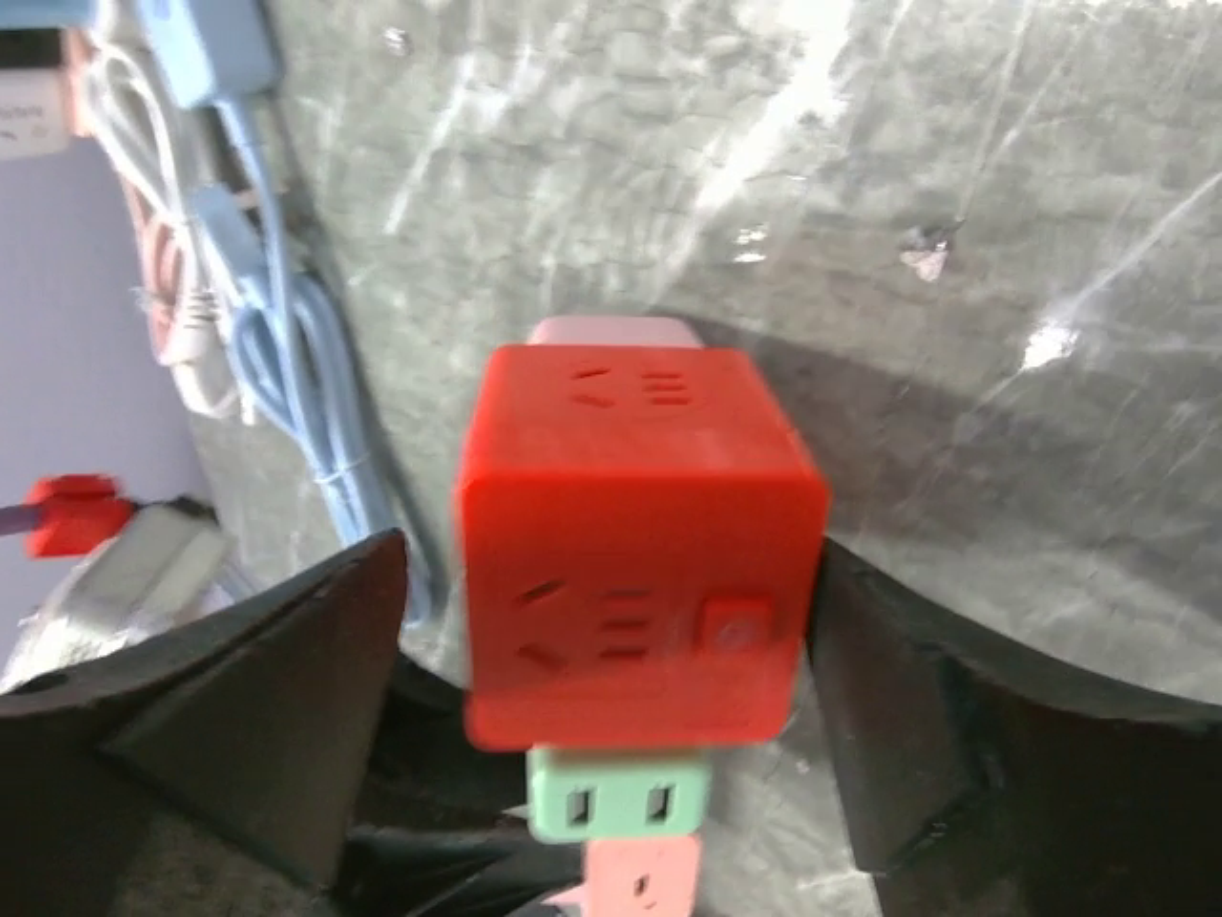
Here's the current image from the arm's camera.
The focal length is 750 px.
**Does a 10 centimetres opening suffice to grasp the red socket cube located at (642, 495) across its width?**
Yep.

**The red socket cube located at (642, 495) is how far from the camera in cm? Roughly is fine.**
Approx. 12 centimetres.

